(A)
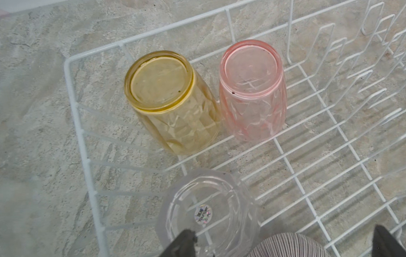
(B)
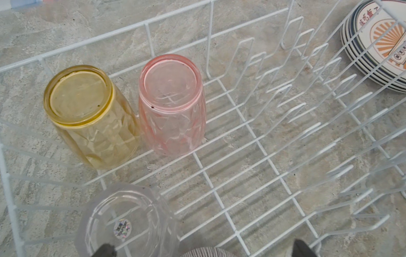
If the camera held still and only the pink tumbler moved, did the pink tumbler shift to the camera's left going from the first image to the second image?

Yes

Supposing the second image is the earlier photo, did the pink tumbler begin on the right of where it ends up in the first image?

No

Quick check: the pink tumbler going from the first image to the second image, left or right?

Left

